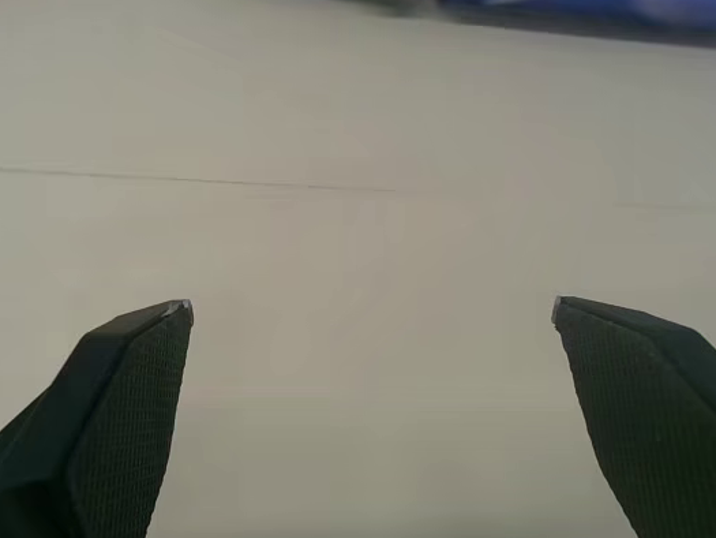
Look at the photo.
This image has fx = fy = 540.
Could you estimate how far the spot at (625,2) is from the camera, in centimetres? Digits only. 41.5
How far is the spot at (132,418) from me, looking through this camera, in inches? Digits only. 2.8
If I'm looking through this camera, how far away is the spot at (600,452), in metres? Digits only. 0.088
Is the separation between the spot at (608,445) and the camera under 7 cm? no
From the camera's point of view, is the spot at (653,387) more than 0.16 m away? no
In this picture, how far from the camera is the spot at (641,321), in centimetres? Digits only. 8.2
